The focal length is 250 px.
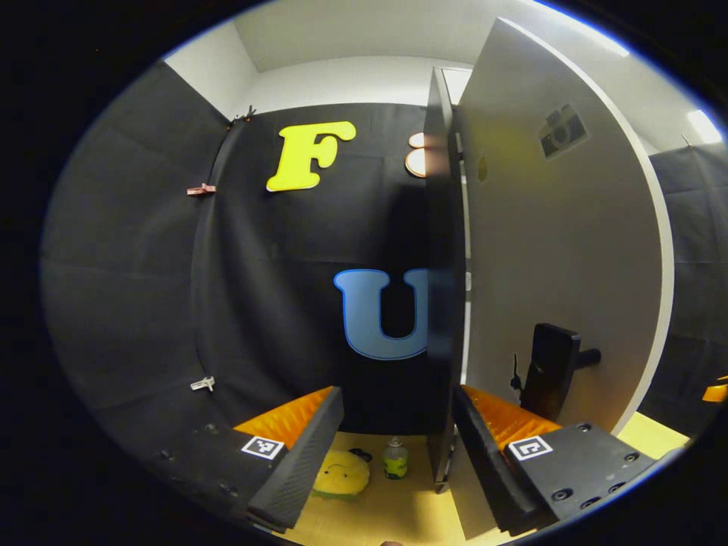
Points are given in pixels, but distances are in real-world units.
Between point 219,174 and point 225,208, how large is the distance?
17.5cm

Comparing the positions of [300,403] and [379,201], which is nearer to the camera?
[300,403]

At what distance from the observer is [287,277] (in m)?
0.702

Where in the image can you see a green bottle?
(393,461)

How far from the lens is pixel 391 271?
26.74 inches

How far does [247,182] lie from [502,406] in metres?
0.916

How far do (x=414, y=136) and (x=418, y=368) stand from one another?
2.817ft

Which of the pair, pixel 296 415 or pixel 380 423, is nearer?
pixel 296 415

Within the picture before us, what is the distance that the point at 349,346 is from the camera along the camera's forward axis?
679 millimetres

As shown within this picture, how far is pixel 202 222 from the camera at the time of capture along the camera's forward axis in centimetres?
68.4

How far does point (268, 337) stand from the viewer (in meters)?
0.695

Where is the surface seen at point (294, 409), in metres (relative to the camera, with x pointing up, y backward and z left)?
(-0.083, -0.109, 0.041)

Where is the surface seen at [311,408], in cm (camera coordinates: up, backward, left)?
(-8.4, -11.2, 3.2)

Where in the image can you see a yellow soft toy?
(340, 473)

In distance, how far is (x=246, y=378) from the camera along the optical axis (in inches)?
26.82

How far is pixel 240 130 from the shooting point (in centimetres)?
75.3

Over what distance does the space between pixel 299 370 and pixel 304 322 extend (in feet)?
0.590

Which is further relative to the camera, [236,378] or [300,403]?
[236,378]

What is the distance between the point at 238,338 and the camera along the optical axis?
27.30 inches
